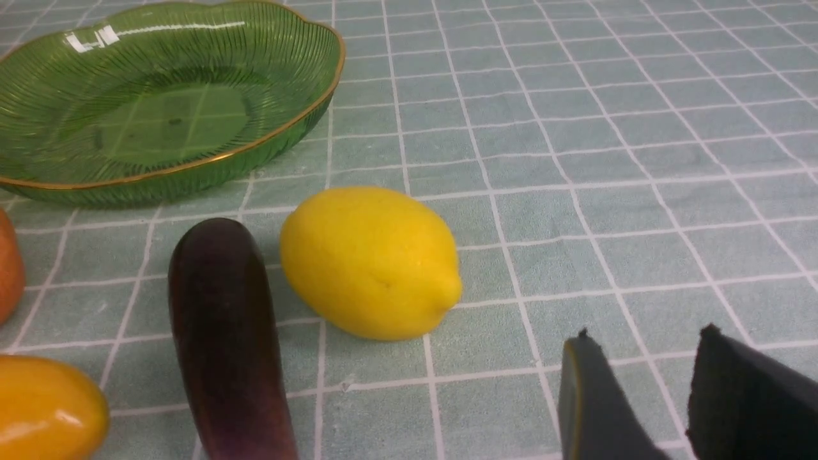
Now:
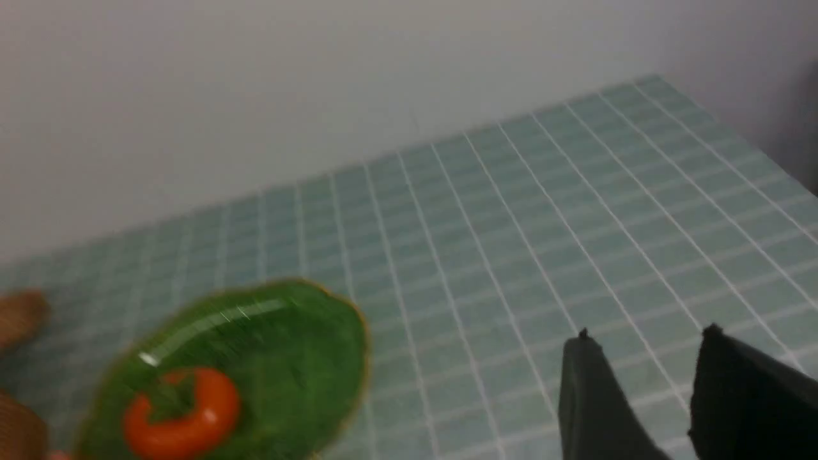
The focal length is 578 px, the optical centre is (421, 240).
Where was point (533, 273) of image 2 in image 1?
[563, 65]
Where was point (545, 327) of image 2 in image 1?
[568, 107]
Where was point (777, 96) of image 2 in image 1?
out of view
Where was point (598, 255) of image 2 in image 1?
[645, 59]
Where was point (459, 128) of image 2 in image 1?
out of view
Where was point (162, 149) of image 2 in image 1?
out of view
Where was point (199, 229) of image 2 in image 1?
out of view
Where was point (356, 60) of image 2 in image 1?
out of view
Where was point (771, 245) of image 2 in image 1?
out of view
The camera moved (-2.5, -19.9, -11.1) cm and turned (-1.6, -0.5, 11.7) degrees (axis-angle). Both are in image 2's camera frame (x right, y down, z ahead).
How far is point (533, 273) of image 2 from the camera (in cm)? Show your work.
Match in image 1: (563, 65)
Lens distortion: small
With the camera's turn undone = (563, 65) rotated by (1.6, 0.5, -11.7) degrees = (529, 21)
Disparity in y = 21 - 273 = -252 px
Pixels from centre = 21 - 240 = -219 px
Depth = (focal length · move down - pixels from centre · move ahead) / disparity = (578 · (-19.9) - (-219) · (-11.1)) / (-252) = (-11502.2 - 2430.9) / (-252) = -13933.1 / (-252) = 55.3 cm
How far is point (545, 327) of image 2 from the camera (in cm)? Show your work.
Match in image 1: (568, 107)
Lens distortion: small
With the camera's turn undone = (568, 107) rotated by (1.6, 0.5, -11.7) degrees = (542, 62)
Disparity in y = 62 - 327 = -265 px
Pixels from centre = 62 - 240 = -178 px
Depth = (focal length · move down - pixels from centre · move ahead) / disparity = (578 · (-19.9) - (-178) · (-11.1)) / (-265) = (-11502.2 - 1975.8) / (-265) = -13478 / (-265) = 50.9 cm
